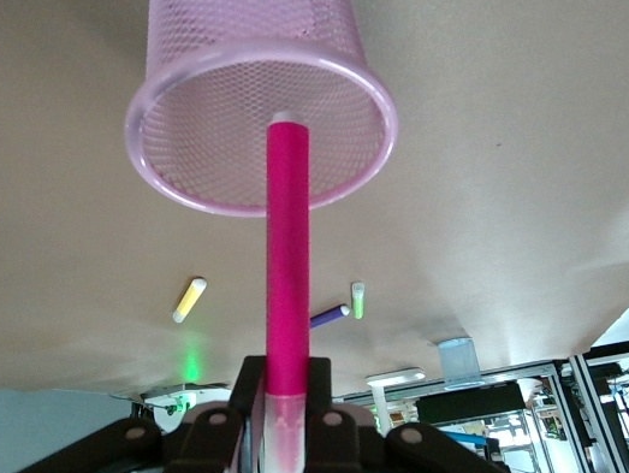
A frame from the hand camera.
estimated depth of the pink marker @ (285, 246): 15.0 centimetres.
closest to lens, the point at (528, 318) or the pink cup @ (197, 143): The pink cup @ (197, 143).
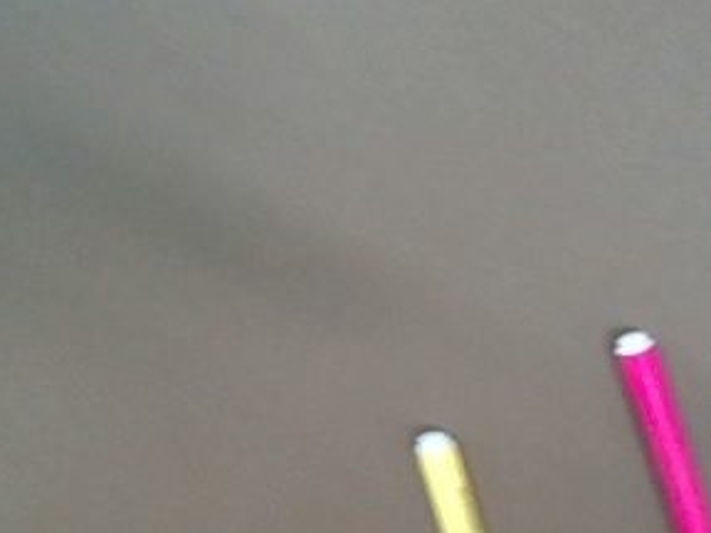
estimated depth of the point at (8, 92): 42.8 centimetres.
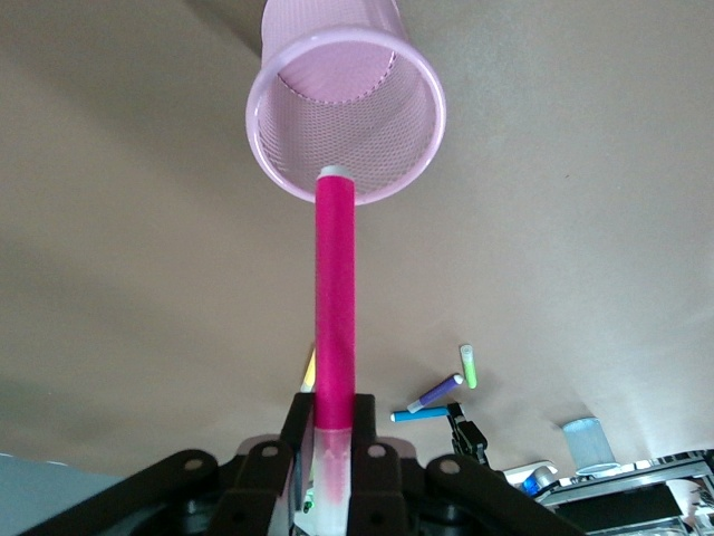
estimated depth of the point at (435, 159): 33.5 centimetres.
